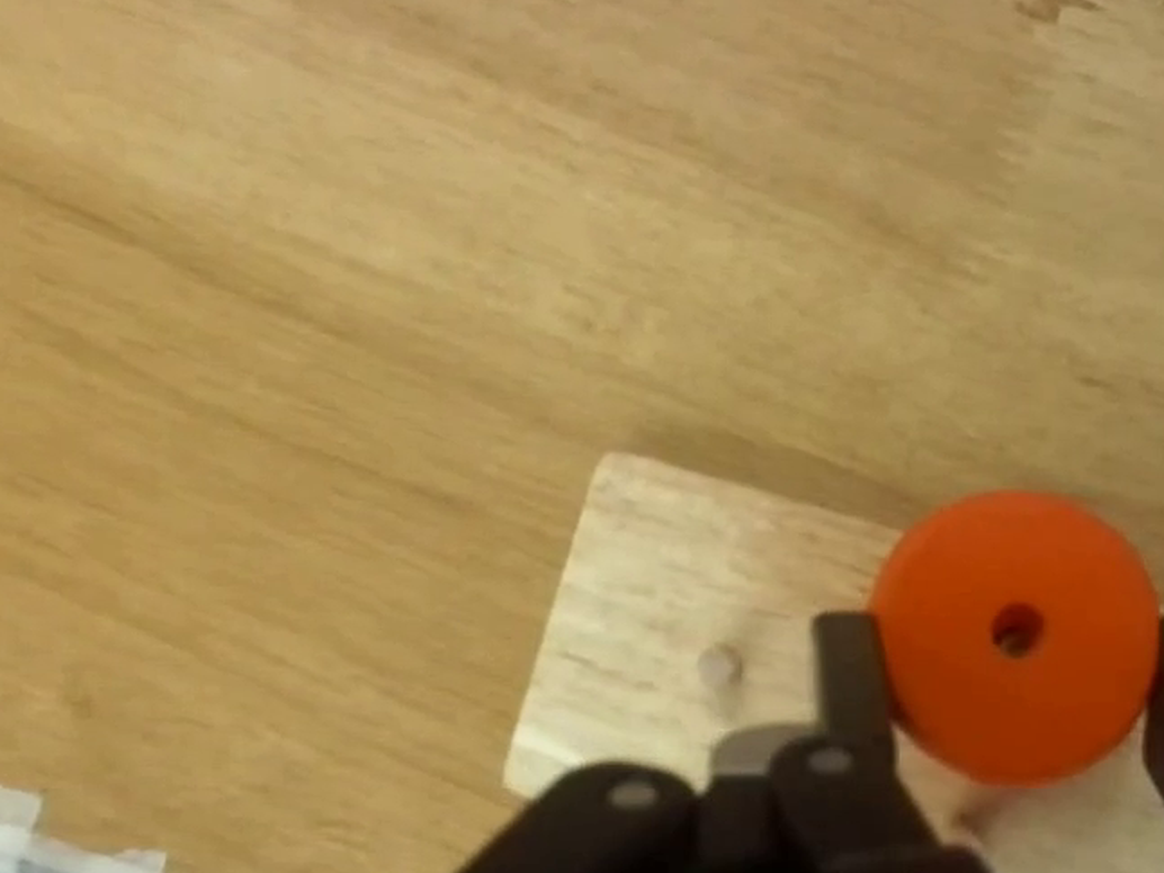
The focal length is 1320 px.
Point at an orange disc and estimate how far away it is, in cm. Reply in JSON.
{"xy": [1013, 609], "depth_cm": 16.3}
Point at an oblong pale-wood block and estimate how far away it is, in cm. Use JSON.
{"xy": [709, 564], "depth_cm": 20.3}
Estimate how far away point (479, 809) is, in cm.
20.7
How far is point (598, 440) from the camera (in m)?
0.21
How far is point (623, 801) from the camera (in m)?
0.12
